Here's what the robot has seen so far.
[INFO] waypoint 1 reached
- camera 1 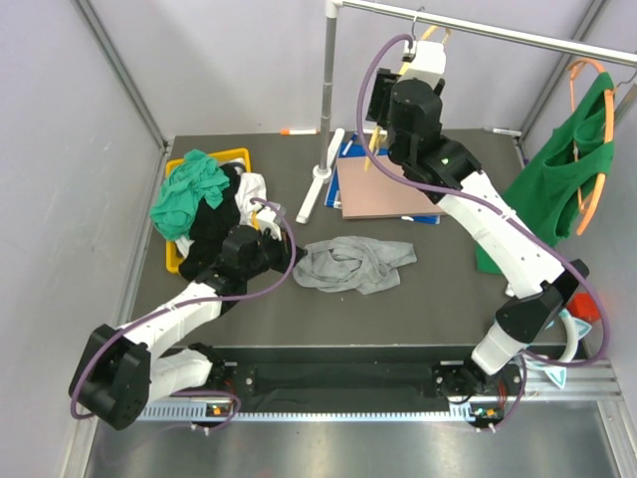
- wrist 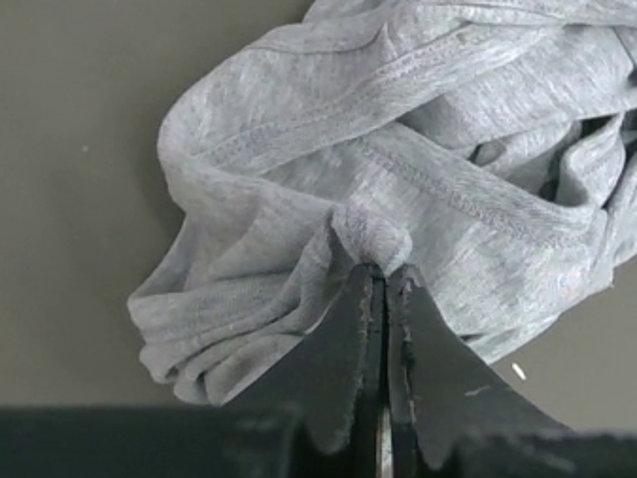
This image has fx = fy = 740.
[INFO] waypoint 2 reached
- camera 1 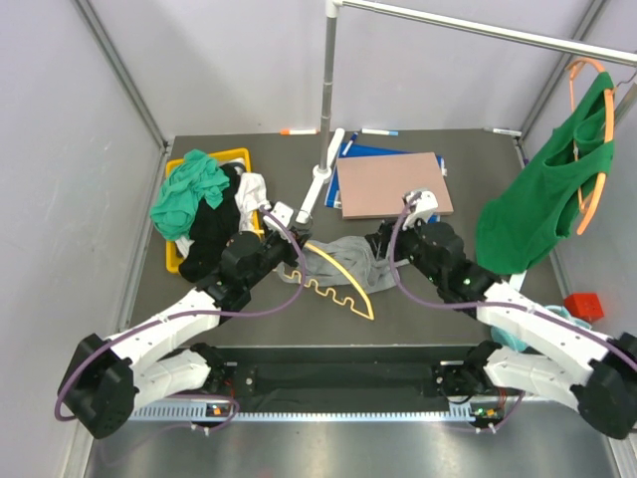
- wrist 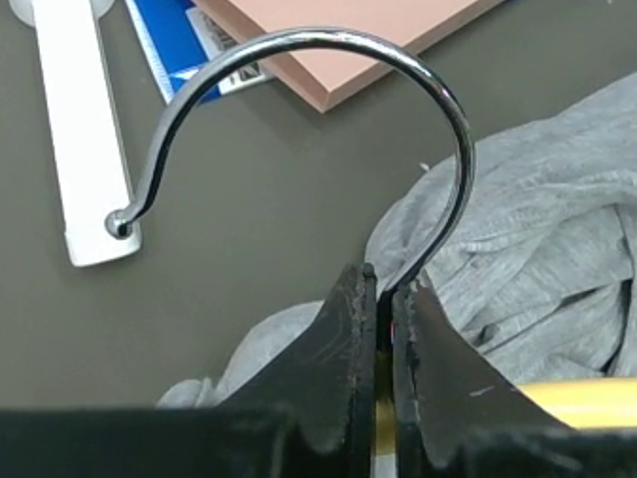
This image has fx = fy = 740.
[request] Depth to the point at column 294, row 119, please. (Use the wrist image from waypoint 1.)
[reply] 21.5 cm
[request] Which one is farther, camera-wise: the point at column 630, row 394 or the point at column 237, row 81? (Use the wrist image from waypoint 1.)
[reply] The point at column 630, row 394
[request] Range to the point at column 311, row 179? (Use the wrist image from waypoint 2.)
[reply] 37.2 cm
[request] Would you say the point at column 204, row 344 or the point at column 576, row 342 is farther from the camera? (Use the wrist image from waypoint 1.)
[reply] The point at column 576, row 342
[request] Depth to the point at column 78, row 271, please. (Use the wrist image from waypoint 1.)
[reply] 24.4 cm
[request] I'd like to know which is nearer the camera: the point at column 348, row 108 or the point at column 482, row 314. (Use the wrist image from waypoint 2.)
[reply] The point at column 482, row 314
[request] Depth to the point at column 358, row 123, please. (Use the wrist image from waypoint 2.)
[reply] 38.6 cm
